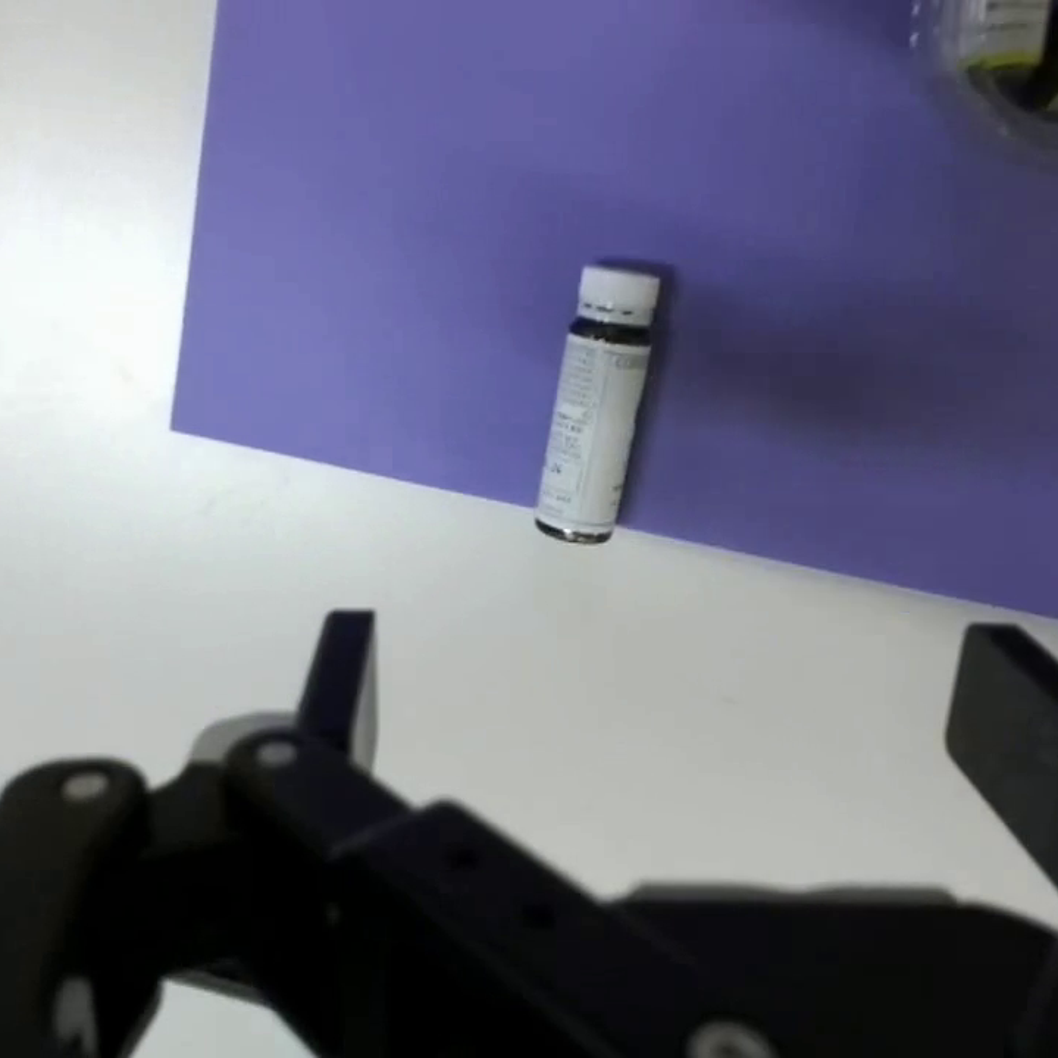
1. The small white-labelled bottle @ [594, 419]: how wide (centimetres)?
Probably around 2.5 centimetres.
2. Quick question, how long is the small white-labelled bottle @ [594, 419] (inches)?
I'd guess 3.2 inches.
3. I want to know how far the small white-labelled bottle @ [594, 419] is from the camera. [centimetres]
Roughly 31.2 centimetres.
